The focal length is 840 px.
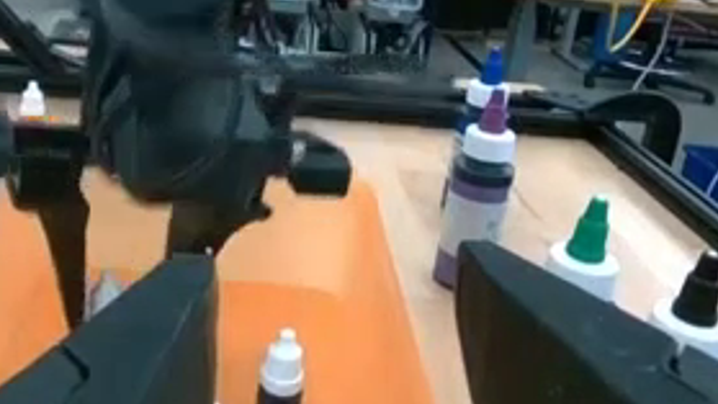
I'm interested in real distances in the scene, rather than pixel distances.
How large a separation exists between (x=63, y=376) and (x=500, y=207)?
44.0 cm

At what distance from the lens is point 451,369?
0.435 meters

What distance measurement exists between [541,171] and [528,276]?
0.628m

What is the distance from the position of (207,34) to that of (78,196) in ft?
0.352

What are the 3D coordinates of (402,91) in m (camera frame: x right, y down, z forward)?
(0.040, -0.107, 0.800)

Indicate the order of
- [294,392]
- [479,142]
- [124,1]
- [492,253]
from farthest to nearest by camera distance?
1. [479,142]
2. [294,392]
3. [124,1]
4. [492,253]

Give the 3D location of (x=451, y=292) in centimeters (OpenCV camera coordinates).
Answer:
(5.3, 5.2, 50.6)

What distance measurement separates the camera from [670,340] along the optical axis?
0.081m

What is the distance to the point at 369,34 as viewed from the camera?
2.402 metres

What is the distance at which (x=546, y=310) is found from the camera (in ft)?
0.284

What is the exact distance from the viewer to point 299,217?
1.546 feet

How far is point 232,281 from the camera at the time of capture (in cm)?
47.5

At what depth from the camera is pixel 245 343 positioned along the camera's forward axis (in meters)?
0.423

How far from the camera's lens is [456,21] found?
2991 millimetres

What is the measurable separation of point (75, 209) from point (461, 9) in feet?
9.285

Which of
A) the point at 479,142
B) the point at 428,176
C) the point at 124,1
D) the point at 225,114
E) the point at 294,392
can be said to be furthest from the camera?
the point at 428,176

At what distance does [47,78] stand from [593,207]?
0.532 m

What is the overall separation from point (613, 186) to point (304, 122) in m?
0.266

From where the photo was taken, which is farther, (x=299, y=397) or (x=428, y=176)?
(x=428, y=176)

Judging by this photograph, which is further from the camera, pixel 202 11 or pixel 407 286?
pixel 407 286

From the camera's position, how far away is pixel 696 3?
2301 mm

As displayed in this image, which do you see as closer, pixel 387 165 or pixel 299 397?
pixel 299 397

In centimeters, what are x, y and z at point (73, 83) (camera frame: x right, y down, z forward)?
(-25.4, -10.5, 70.7)
